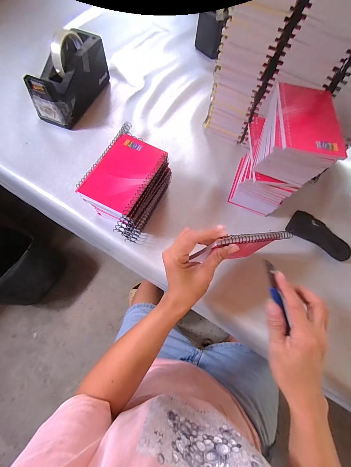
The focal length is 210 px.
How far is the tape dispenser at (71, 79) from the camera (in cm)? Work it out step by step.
Endpoints: (100, 36), (37, 115)
Actual size ~ 22.1 cm
Apparent size = sqrt((100 - 37)**2 + (115 - 36)**2) = 101 px
Depth = focal length * actual size / apparent size = 210 * 22.1 / 101 = 46.0 cm
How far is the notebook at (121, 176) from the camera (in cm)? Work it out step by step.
Endpoints: (146, 143), (96, 208)
Actual size ~ 12.9 cm
Apparent size = sqrt((146 - 96)**2 + (208 - 143)**2) = 82 px
Depth = focal length * actual size / apparent size = 210 * 12.9 / 82 = 33.0 cm
